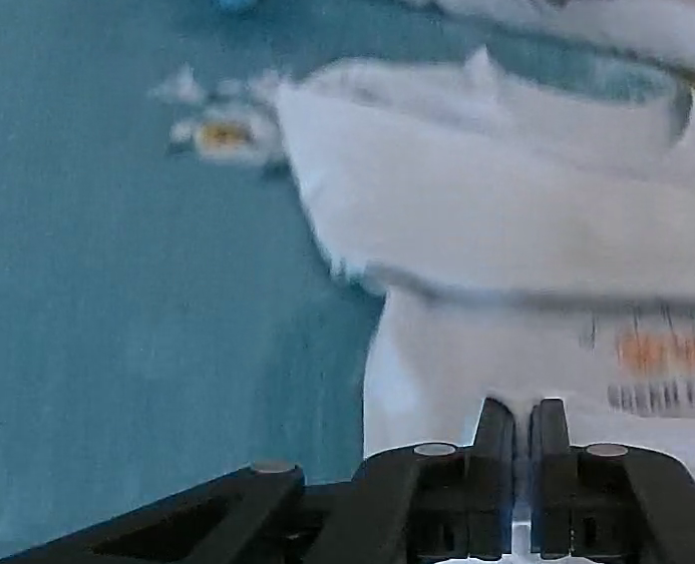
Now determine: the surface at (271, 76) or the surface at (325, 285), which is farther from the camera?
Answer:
the surface at (271, 76)
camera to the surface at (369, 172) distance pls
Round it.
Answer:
~38 centimeters
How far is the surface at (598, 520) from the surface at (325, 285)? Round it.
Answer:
~26 centimeters
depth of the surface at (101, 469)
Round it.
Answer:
~27 centimeters
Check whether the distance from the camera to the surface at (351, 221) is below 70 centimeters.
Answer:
yep
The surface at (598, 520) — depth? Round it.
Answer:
~10 centimeters
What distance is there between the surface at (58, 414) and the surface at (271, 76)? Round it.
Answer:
~25 centimeters
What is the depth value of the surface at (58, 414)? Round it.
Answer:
~28 centimeters
